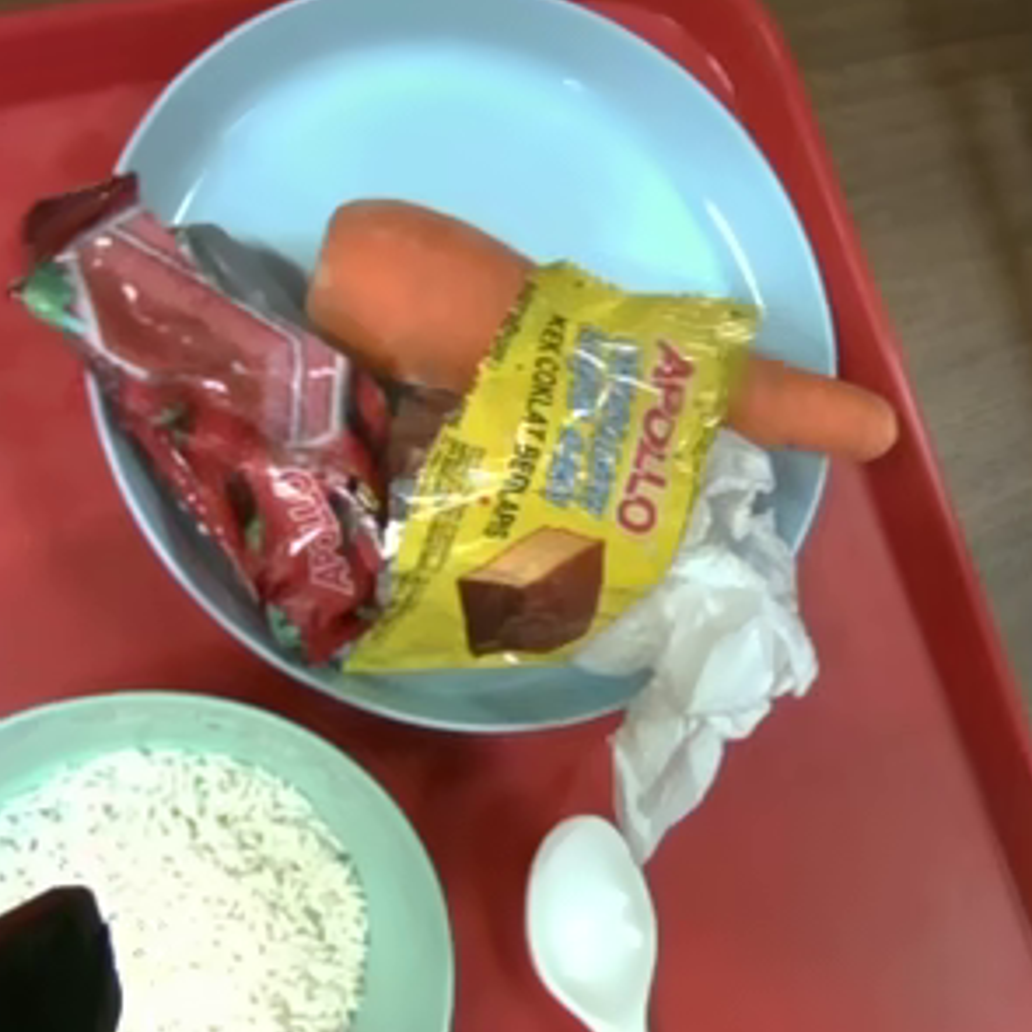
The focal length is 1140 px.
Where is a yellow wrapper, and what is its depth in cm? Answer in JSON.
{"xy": [557, 477], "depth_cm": 21.5}
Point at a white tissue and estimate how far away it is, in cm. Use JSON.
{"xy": [708, 631], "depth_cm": 25.1}
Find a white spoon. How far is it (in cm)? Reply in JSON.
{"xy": [589, 914], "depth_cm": 28.0}
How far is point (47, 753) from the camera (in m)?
0.231
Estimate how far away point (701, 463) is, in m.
0.227
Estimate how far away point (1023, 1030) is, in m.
0.347
